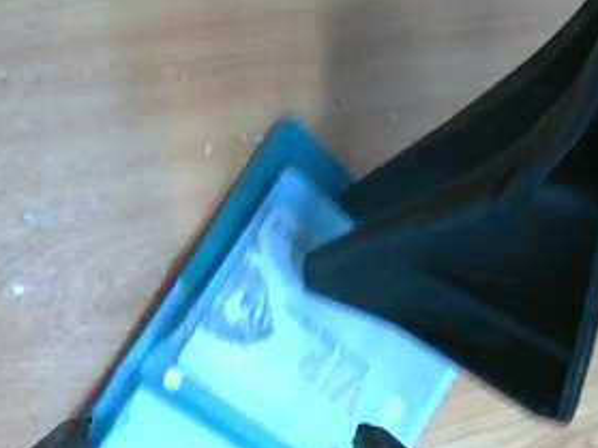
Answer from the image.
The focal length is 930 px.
> What's the distance to the point at 241,371 from the camera position? Report lengths in m.
0.257 metres.
> From where this photo was taken, how far away is the point at 303,187? Report lengths in m.
0.266 metres.
> how far the point at 303,187 from the point at 67,290
Report lengths in m.
0.073 metres.
> Estimate the distance from the camera to the point at 54,299. Report lengths in m.
0.237 metres.
